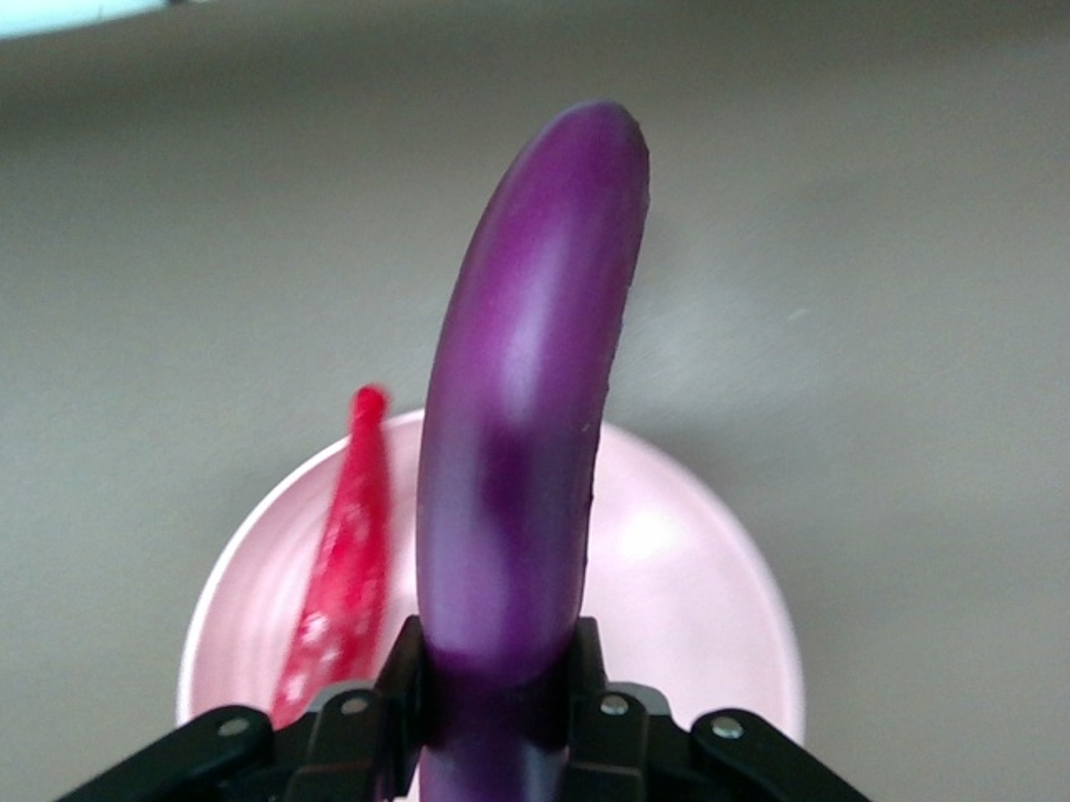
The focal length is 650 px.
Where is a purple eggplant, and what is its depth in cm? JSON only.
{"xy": [519, 388], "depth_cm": 11.5}
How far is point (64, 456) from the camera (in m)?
0.239
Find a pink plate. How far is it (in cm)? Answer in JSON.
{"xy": [681, 597], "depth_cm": 22.5}
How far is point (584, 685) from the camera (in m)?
0.126
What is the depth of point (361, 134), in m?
0.240
